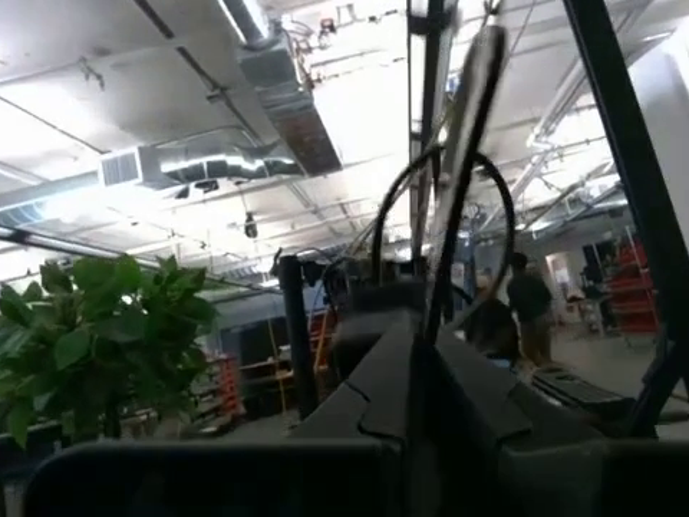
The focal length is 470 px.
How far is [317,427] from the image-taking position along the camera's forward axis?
0.061 metres

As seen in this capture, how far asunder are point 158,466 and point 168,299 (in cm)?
46.7

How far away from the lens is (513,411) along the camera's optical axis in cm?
6.3

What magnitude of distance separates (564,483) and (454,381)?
0.115 ft

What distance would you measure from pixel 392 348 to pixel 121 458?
0.194 ft

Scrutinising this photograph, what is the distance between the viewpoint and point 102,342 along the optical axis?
1.396 feet

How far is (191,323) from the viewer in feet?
1.556

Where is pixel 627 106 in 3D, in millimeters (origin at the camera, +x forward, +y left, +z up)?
(571, -364, 195)

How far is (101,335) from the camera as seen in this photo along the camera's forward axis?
42.5 cm

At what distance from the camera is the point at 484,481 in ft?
0.200

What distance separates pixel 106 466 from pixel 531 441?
0.046 metres

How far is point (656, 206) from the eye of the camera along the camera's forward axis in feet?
1.773

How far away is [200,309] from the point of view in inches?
19.19

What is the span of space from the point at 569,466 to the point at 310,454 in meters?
0.023

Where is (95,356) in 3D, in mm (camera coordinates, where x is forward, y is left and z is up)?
(425, 220, -87)

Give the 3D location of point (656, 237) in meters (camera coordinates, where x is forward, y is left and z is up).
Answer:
(0.533, -0.377, 0.025)

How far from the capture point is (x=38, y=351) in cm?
42.3
